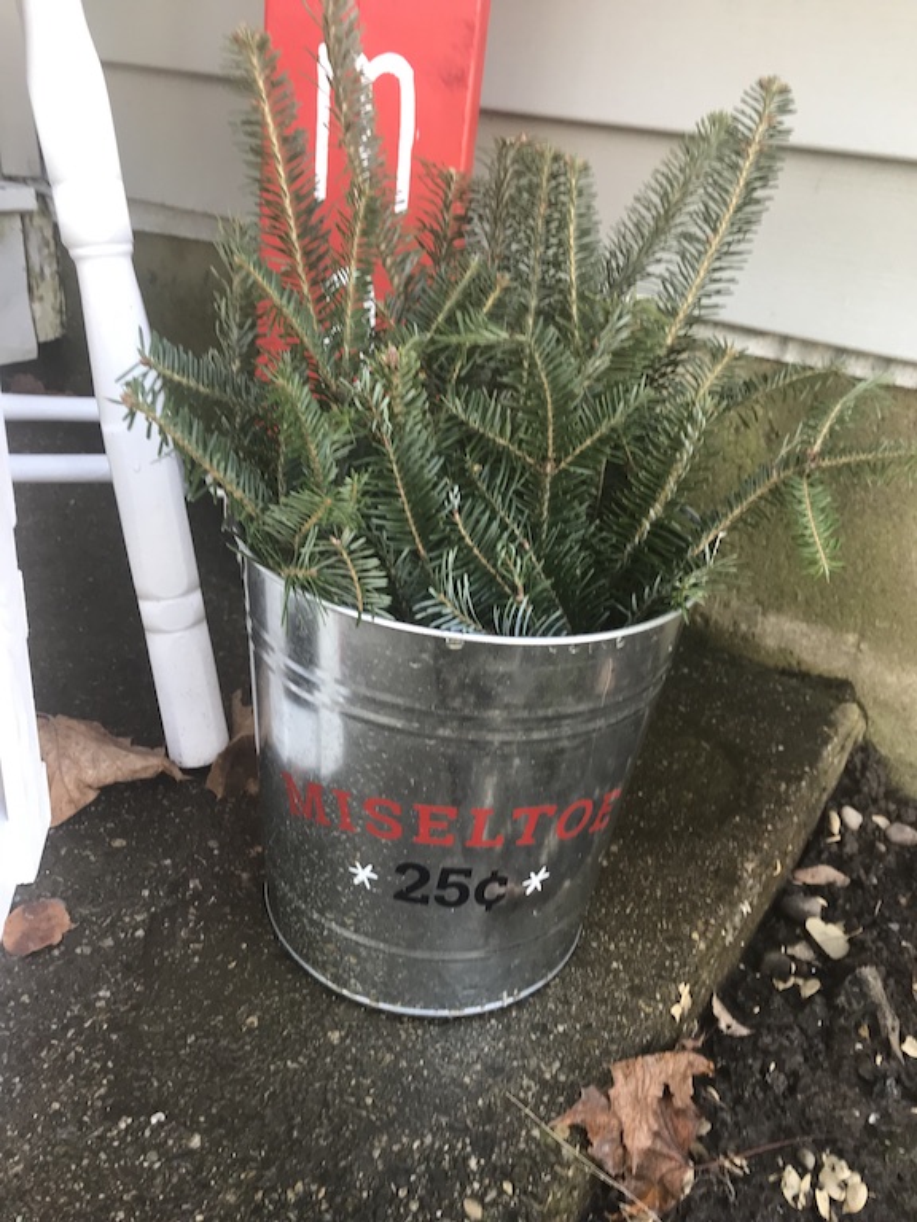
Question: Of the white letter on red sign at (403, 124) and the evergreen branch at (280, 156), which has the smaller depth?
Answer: the evergreen branch

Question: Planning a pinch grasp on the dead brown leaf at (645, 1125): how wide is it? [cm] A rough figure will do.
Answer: 11cm

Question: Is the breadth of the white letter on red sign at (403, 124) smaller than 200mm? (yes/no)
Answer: yes

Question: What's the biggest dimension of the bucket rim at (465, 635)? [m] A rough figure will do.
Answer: 0.28m

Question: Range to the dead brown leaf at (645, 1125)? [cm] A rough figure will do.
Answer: 99cm

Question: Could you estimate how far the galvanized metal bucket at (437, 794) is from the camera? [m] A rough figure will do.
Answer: 0.92m

